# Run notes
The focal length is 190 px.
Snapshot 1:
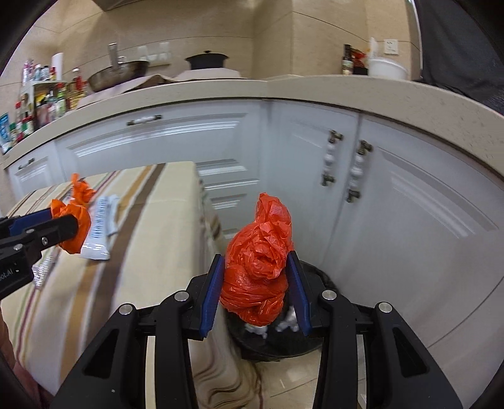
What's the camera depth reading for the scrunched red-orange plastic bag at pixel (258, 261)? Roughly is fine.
The scrunched red-orange plastic bag at pixel (258, 261) sits about 0.10 m away.
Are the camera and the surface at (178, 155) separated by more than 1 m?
no
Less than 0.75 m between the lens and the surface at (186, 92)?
yes
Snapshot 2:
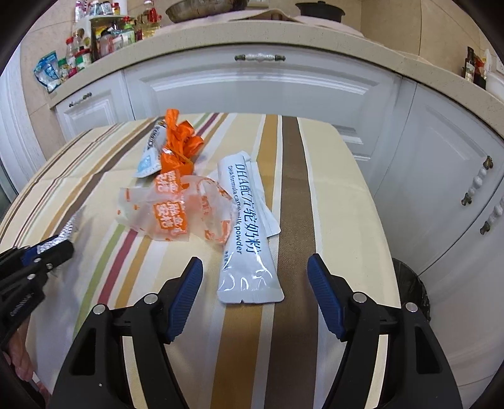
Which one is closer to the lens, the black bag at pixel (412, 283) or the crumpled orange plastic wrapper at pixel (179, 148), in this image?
That would be the crumpled orange plastic wrapper.
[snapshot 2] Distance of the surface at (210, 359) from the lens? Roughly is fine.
Approximately 0.09 m.
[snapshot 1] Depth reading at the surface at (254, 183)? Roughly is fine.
It's about 0.75 m away.
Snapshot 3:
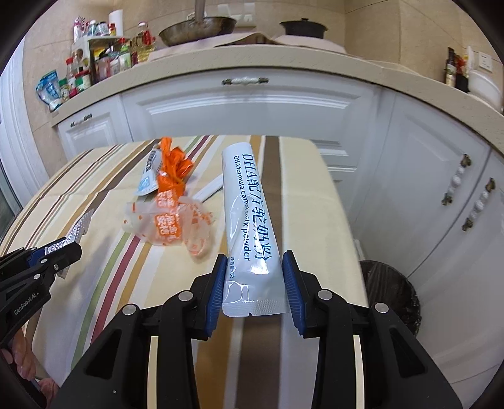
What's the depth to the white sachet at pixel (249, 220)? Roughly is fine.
The camera is 0.12 m from the white sachet at pixel (249, 220).
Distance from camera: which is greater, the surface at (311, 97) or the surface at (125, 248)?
I'd go with the surface at (311, 97).
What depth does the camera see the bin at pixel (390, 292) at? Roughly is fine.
The depth is 0.38 m.
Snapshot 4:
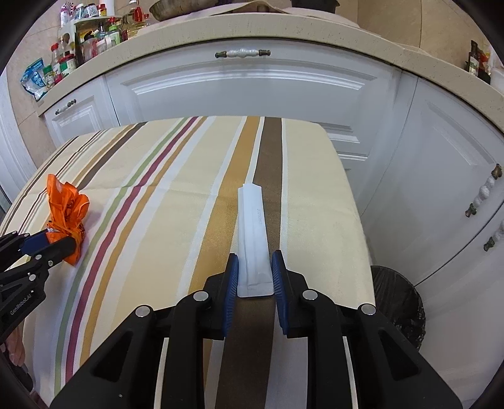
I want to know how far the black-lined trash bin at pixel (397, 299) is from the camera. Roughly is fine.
Somewhere near 0.33 m.
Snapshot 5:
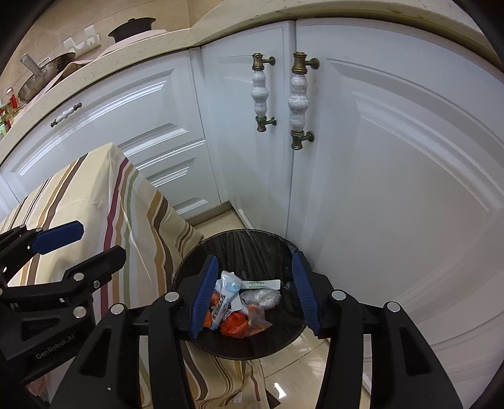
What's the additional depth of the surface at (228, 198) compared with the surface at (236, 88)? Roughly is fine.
0.50 m behind.
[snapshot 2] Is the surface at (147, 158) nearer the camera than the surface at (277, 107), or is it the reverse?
Should be the surface at (147, 158).
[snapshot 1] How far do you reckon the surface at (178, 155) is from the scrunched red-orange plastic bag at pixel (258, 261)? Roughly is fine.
~0.59 m
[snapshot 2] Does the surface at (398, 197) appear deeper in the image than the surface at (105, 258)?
yes
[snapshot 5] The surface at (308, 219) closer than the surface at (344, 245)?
no
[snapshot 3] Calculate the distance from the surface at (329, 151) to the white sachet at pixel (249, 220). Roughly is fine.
My estimate is 0.56 m.
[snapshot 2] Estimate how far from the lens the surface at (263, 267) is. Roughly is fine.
0.12 m or so.
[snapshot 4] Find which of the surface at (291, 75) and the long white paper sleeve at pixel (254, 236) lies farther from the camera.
Looks like the surface at (291, 75).
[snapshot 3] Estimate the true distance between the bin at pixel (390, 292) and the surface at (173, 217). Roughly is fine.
I'd say 0.52 m.
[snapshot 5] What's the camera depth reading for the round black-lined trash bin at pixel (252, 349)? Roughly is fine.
I'd say 0.27 m.
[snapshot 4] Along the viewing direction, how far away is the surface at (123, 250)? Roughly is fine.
It's about 0.14 m away.
